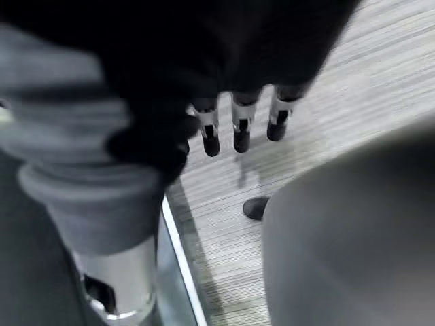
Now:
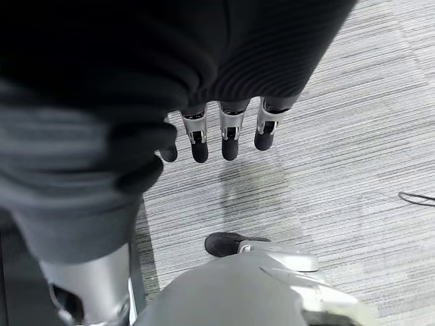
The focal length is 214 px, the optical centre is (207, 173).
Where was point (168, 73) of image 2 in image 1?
on the gripper
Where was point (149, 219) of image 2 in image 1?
[186, 191]
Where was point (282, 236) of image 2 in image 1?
hidden
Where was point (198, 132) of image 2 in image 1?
moved
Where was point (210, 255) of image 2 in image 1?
[250, 219]
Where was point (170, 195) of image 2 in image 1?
[204, 166]
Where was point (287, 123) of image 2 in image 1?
[320, 75]
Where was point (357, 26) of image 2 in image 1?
out of view
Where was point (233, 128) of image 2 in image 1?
moved
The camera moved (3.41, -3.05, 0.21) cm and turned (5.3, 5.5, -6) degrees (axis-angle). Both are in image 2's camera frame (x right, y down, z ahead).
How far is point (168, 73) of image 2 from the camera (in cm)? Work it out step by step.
Match in image 1: it moves with the camera, so can't triangulate
Depth by eye ≈ 6.0 cm
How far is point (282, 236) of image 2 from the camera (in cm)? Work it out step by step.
Match in image 1: hidden, so can't triangulate
Depth by eye ≈ 55.4 cm
